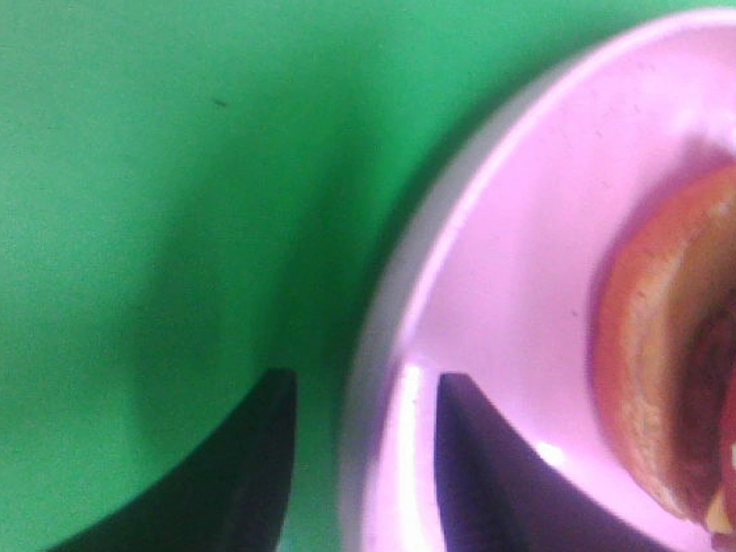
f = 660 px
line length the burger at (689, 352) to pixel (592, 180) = 0.044 m
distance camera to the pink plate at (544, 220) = 0.143 m
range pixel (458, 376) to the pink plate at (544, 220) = 0.046 m
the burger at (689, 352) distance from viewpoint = 0.148 m
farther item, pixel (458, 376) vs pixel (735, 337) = Pixel (735, 337)
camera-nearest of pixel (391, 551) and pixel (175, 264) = Pixel (175, 264)
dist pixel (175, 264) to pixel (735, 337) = 0.120 m
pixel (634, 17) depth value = 0.149 m
